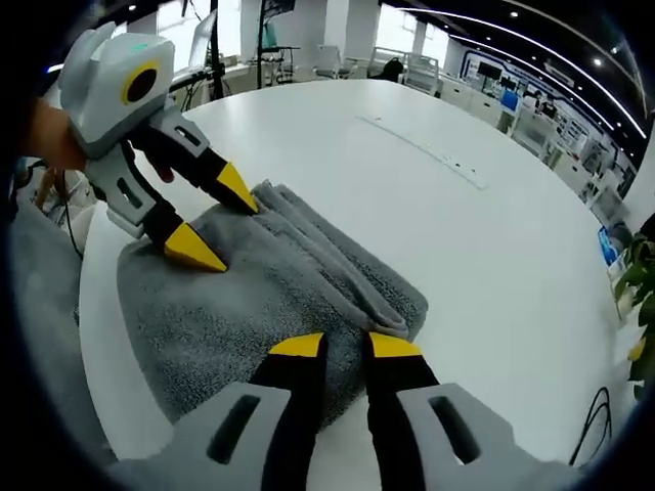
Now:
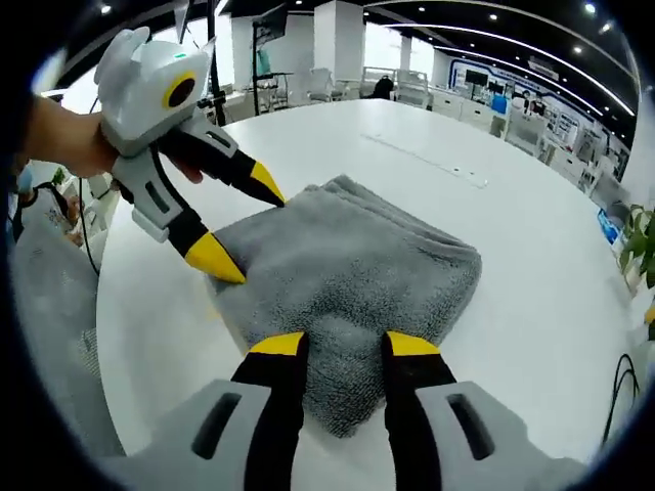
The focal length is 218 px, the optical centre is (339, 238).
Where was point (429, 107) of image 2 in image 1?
[437, 94]
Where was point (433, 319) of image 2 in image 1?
hidden
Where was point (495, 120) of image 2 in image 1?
[504, 115]
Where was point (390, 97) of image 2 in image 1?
[398, 80]
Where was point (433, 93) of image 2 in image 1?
[443, 80]
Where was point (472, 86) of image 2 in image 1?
[484, 78]
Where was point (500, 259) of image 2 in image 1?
[492, 271]
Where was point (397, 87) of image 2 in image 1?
[407, 70]
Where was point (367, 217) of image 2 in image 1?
moved
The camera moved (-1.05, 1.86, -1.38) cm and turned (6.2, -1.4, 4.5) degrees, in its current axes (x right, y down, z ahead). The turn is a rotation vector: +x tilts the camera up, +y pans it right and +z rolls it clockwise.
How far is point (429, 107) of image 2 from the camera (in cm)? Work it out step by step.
In image 1: (437, 94)
Lens distortion: too large to triangulate
Estimated depth ≈ 221.8 cm
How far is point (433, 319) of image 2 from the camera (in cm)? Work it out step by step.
In image 1: hidden, so can't triangulate
Estimated depth ≈ 12.0 cm
